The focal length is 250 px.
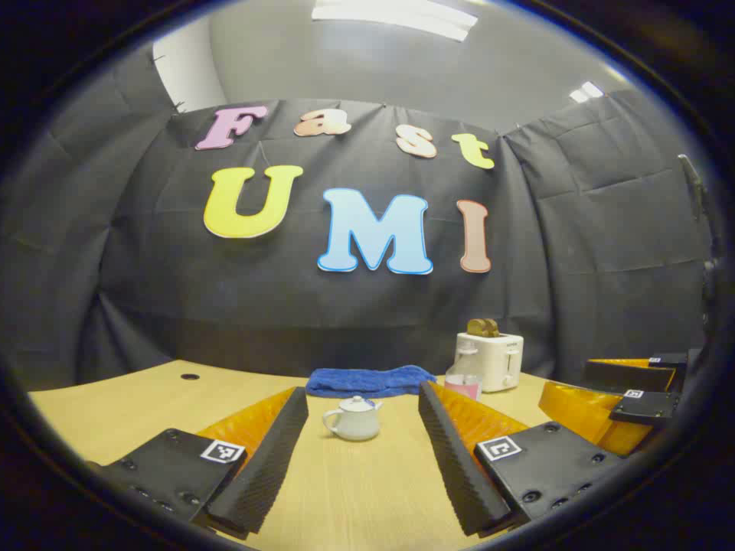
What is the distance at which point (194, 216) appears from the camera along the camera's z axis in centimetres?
69.5

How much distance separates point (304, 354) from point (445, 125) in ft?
4.445

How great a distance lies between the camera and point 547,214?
81.7cm

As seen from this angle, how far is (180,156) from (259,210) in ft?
1.997

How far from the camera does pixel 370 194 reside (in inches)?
33.00

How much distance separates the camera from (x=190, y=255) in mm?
673

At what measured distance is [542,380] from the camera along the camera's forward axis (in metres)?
0.544

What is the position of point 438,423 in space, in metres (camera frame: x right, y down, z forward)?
(0.035, 0.080, 0.094)

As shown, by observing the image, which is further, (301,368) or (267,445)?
(301,368)

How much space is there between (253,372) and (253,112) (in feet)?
4.370

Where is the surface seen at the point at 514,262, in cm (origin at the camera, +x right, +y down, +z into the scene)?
(58.9, -6.4, 85.6)

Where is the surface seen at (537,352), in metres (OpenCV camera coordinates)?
(0.668, 0.335, 0.745)

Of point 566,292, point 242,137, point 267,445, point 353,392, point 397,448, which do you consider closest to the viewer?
point 267,445

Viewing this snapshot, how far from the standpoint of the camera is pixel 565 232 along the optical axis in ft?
2.351

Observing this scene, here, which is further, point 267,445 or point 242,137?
point 242,137

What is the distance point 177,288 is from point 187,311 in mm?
98

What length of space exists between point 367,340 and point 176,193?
975 mm

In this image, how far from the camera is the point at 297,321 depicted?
72.2 centimetres

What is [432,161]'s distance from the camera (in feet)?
3.022

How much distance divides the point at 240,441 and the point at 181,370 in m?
0.743

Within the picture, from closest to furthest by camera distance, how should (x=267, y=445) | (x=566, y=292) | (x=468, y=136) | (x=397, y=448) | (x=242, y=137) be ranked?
(x=267, y=445), (x=397, y=448), (x=566, y=292), (x=242, y=137), (x=468, y=136)

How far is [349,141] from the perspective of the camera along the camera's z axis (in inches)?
34.96

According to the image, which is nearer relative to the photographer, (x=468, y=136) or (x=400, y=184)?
(x=400, y=184)
